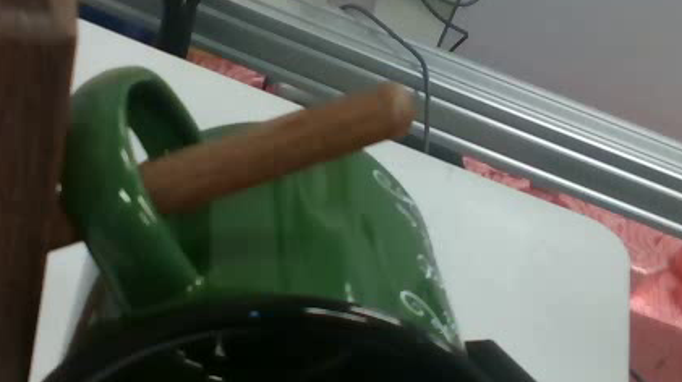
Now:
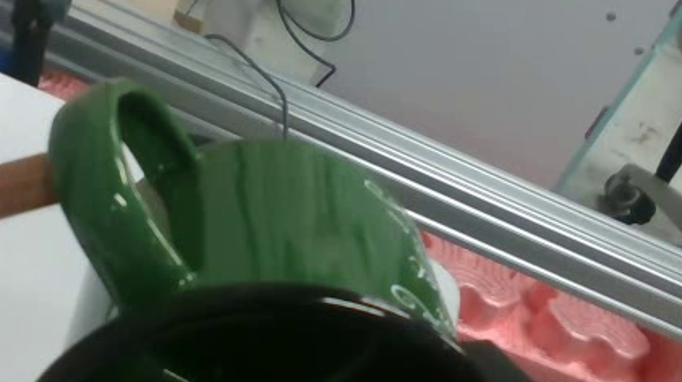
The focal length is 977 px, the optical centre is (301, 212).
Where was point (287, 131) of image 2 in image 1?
[429, 100]
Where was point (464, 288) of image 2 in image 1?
hidden
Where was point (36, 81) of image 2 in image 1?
[184, 53]
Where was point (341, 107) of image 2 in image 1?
[480, 72]
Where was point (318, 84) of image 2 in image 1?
[452, 50]
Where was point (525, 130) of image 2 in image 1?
[667, 90]
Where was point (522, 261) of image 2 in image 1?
[670, 222]
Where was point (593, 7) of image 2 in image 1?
out of view
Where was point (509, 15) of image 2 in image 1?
out of view
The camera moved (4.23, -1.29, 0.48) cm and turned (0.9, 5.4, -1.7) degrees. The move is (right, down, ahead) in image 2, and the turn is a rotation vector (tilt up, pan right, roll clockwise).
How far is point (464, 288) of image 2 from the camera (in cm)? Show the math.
Match in image 1: hidden, so can't triangulate
Depth by eye ≈ 100.5 cm
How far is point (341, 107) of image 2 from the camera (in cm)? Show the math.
Match in image 1: (480, 72)
Lens distortion: small
With the camera's turn undone = (480, 72) rotated by (-0.9, -5.4, 1.7) degrees = (390, 93)
Disparity in x = 390 - 341 = 49 px
Pixels from centre = 390 - 301 = 89 px
Depth = (focal length * move right - pixels from centre * move ahead) / disparity = (977 * 4.23 - 89 * 0.48) / 49 = (4132.71 - 42.72) / 49 = 4089.99 / 49 = 83.5 cm
